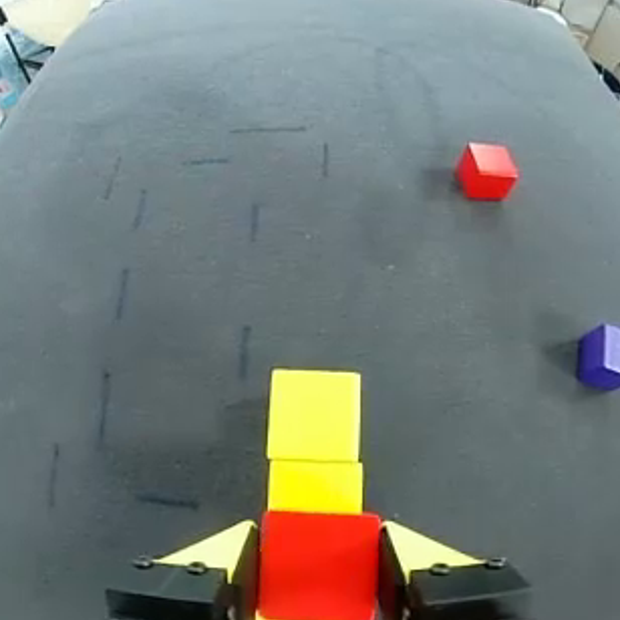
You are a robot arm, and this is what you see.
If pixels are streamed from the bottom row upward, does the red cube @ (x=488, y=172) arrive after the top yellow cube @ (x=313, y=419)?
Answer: yes
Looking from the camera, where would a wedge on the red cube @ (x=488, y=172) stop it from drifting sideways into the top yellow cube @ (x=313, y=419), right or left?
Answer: left
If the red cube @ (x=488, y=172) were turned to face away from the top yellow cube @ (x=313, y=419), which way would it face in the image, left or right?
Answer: right
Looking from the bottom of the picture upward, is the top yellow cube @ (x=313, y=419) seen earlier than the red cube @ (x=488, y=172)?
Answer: yes
